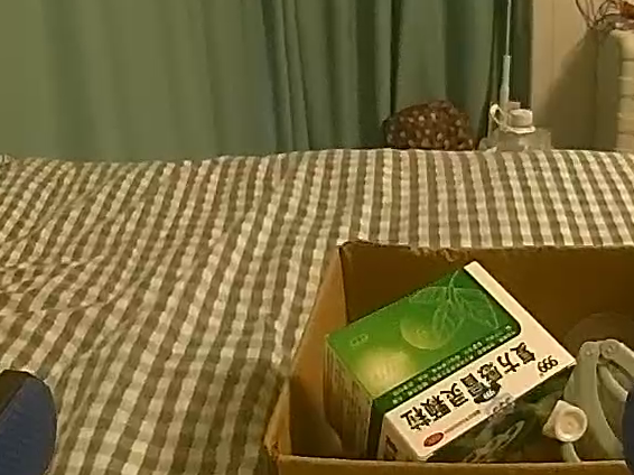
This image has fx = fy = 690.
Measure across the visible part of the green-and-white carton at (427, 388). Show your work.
Actual span ≈ 10.7 cm
Edges: (339, 433), (545, 330)
Span in pixels = √((545 - 339)² + (433 - 330)²) = 230 px
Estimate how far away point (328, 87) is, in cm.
248.5
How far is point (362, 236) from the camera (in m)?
0.633
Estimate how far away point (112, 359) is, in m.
0.464
